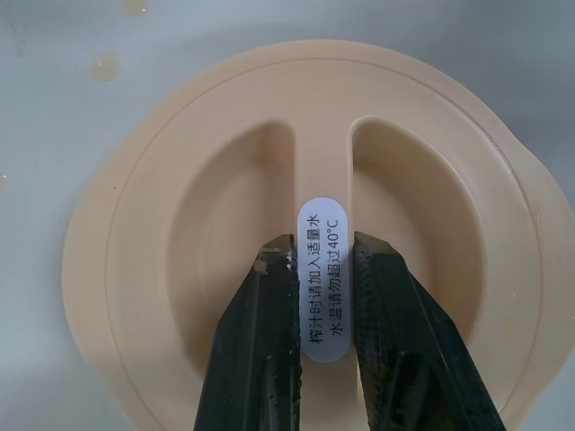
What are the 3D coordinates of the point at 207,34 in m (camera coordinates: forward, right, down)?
(0.122, -0.029, -0.063)

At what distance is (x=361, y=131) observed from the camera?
10.7 cm

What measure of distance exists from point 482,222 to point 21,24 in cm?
16.0

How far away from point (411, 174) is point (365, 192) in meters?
0.016

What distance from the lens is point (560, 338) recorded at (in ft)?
0.314

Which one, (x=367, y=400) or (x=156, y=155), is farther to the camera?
(x=156, y=155)

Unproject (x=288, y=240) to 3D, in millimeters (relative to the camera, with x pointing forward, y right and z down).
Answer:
(92, 0, 6)

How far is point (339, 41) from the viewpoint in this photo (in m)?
0.111

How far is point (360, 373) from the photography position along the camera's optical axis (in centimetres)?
8.4

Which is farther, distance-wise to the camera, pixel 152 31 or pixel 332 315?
pixel 152 31

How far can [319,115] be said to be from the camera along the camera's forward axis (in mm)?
103

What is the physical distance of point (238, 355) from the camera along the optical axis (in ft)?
0.200

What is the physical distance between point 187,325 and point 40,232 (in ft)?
0.169

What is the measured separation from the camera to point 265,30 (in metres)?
0.125

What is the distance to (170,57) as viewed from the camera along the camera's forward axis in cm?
11.9

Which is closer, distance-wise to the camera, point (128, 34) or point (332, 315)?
point (332, 315)

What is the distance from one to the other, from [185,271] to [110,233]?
0.075 ft

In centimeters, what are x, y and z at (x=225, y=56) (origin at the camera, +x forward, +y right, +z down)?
(12.1, -2.2, -5.5)

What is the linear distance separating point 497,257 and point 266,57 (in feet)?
0.294

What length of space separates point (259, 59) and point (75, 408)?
0.372 ft

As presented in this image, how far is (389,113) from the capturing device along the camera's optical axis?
10.5 centimetres
